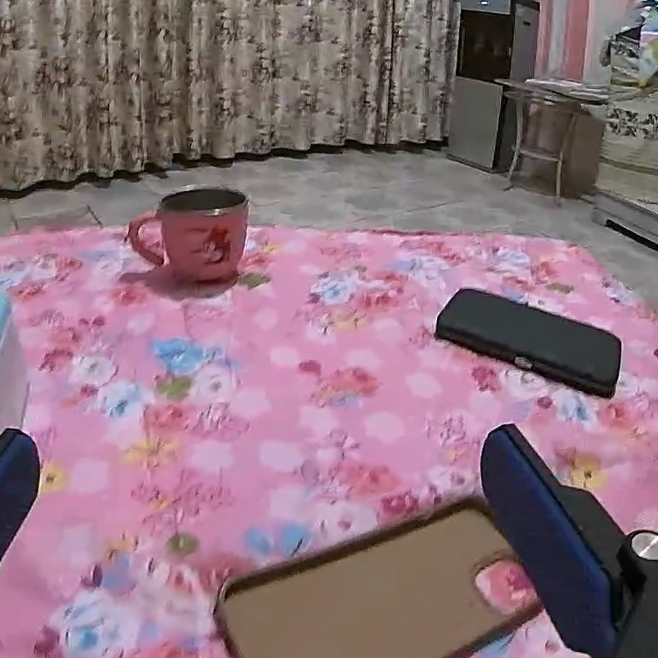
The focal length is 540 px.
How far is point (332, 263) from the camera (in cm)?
51.2
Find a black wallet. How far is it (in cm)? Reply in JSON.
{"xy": [528, 340], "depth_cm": 37.2}
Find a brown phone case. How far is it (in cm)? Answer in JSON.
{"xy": [380, 609], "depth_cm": 19.7}
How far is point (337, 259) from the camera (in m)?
0.521
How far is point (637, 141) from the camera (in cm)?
180.4
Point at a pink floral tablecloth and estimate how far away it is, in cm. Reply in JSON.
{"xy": [257, 391], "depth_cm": 34.3}
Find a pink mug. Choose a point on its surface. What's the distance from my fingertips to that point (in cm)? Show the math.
Where the fingertips would meet: pixel (255, 423), depth: about 13.1 cm
Pink mug: pixel (201, 236), depth: about 44.4 cm
Forward = object depth - fingertip depth = 44.4 - 13.1 = 31.3 cm
Right of the fingertips: about -4.6 cm
Down from the fingertips: about -7.4 cm
Total distance = sqrt(forward^2 + right^2 + down^2) = sqrt(31.3^2 + (-4.6)^2 + (-7.4)^2) = 32.5 cm
